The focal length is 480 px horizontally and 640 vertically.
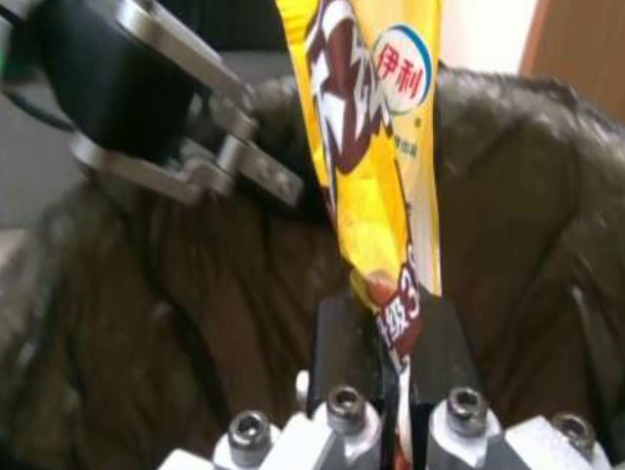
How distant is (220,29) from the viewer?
713 millimetres

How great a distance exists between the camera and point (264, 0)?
0.707 meters

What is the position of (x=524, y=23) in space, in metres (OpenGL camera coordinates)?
(0.169, 0.126, -0.381)

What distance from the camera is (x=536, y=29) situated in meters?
0.376

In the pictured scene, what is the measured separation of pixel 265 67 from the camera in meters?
0.729

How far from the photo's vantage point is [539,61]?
0.387 metres

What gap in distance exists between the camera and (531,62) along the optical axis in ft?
1.265

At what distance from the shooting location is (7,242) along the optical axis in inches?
27.65

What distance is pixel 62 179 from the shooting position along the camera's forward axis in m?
0.706

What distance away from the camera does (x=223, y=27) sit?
0.713m
